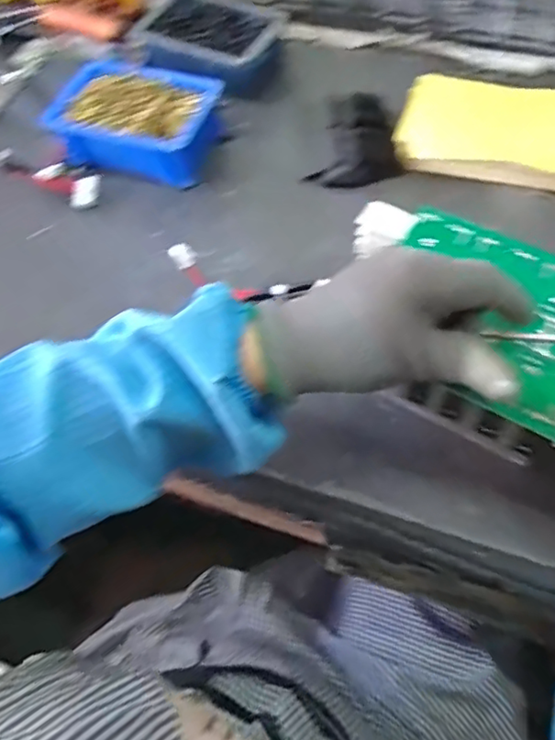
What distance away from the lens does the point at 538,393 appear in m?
0.338

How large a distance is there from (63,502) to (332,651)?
0.310 m

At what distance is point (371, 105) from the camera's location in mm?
546

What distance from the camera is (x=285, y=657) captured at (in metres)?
0.529

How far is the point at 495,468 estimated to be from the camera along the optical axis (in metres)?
0.408

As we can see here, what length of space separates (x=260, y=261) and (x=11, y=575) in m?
0.290

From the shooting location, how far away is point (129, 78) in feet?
1.828

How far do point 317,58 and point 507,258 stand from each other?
1.233ft

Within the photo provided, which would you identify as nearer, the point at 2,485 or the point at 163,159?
the point at 2,485

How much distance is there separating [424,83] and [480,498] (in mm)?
393

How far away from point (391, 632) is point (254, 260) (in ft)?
1.103

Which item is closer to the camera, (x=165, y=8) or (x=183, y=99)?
(x=183, y=99)

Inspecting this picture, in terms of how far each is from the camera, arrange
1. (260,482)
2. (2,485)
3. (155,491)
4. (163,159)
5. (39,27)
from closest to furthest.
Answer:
(2,485) → (155,491) → (260,482) → (163,159) → (39,27)

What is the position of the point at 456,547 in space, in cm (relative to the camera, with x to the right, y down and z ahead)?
(11.6, 11.1, 38.9)

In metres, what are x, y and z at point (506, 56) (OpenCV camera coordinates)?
(0.260, -0.355, 0.602)

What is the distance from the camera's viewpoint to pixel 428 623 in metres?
0.525

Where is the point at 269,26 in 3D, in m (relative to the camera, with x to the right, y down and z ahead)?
(-0.009, -0.361, 0.573)

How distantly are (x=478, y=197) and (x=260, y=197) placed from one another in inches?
8.20

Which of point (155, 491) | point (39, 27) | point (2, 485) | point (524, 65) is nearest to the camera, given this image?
point (2, 485)

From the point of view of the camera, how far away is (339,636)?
541 millimetres

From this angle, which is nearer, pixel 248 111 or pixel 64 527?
pixel 64 527

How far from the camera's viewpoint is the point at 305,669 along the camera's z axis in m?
0.523

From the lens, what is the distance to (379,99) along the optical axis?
1.859ft
